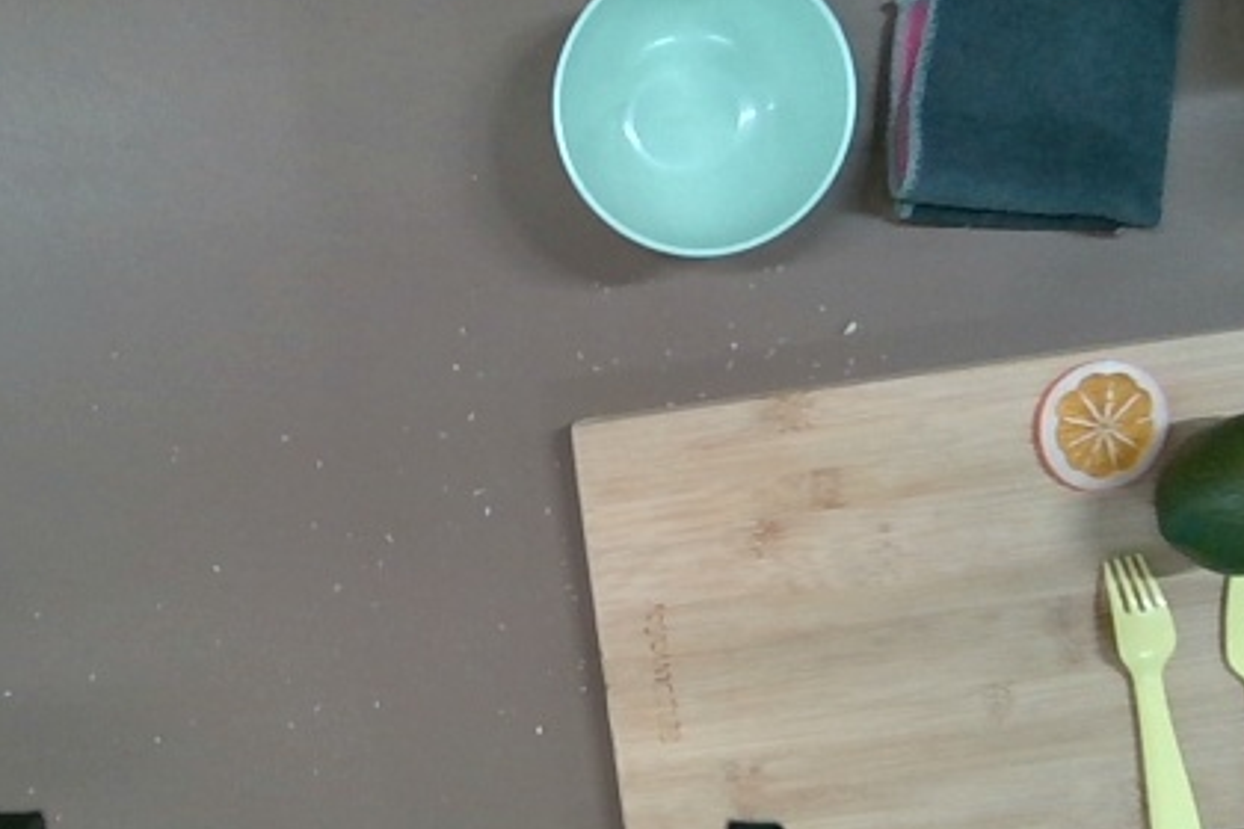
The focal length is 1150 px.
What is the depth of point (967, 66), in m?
0.483
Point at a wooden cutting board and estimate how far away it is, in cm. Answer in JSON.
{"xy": [851, 590], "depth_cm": 52.2}
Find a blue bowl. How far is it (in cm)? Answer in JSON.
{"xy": [706, 99], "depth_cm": 49.0}
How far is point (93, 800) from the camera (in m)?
0.564
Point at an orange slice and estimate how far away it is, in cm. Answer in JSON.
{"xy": [1106, 410], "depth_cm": 50.2}
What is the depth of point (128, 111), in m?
0.512
